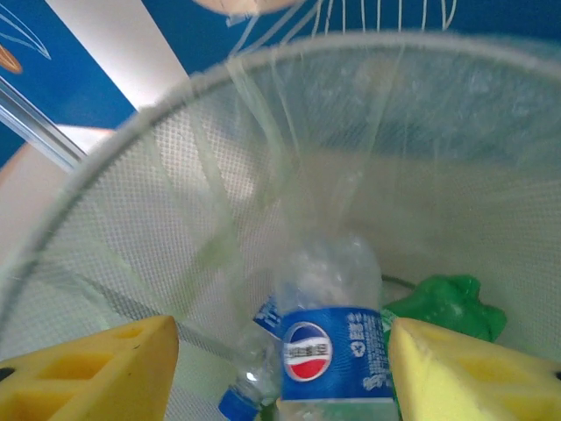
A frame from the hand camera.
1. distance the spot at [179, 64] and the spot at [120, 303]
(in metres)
0.233 meters
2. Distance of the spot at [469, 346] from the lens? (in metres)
0.074 meters
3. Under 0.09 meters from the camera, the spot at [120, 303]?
no
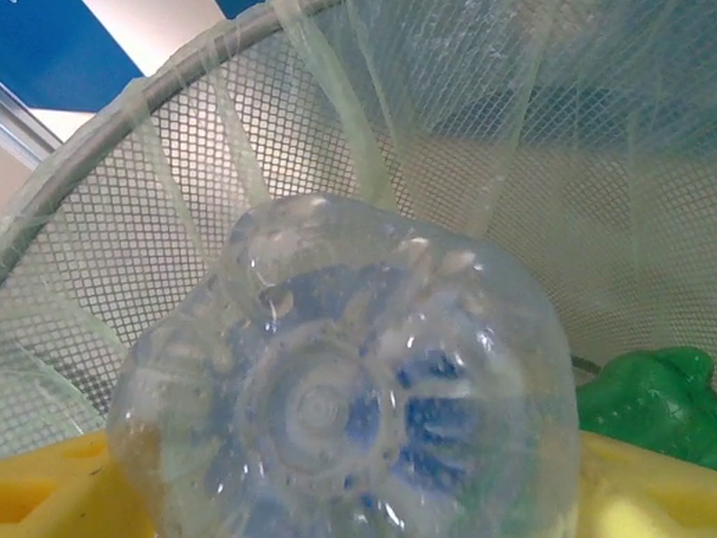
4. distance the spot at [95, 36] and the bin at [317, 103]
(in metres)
0.291 meters
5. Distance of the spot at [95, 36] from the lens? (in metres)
0.397 meters
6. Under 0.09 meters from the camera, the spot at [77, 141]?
no
